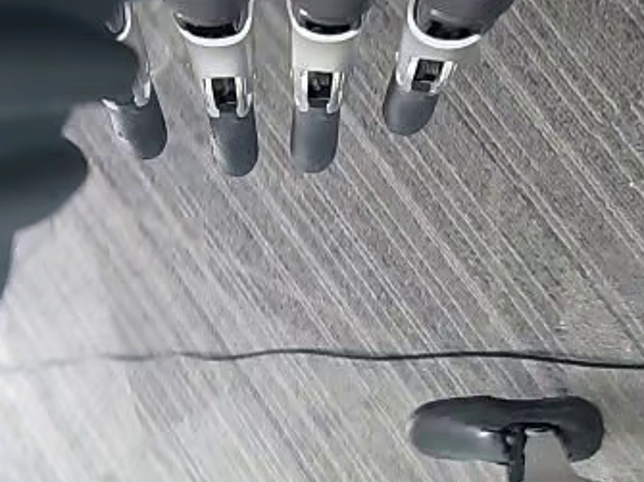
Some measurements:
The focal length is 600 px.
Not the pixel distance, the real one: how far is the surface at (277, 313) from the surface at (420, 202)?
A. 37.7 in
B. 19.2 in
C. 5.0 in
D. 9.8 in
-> D
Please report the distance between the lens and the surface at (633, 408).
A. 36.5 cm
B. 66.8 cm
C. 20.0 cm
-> B
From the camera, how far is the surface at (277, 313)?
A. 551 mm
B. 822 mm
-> B
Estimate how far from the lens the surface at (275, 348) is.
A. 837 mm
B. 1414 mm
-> A
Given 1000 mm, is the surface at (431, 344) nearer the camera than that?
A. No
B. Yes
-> B
